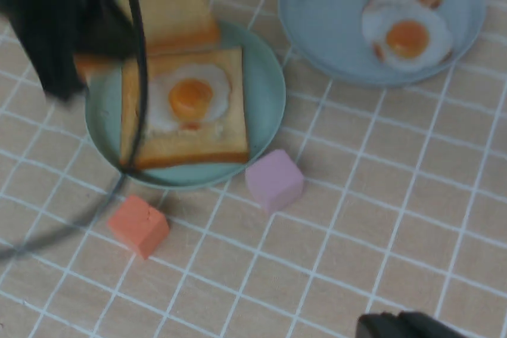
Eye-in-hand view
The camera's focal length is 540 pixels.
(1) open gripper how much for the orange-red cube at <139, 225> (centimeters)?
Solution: 4.6
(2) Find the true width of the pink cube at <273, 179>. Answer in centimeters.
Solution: 4.3
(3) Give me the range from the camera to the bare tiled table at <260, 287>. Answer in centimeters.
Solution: 44.1
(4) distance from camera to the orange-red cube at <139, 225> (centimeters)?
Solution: 43.7
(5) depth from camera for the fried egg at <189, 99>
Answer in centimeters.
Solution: 48.6
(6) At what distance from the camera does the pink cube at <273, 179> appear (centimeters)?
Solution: 43.9
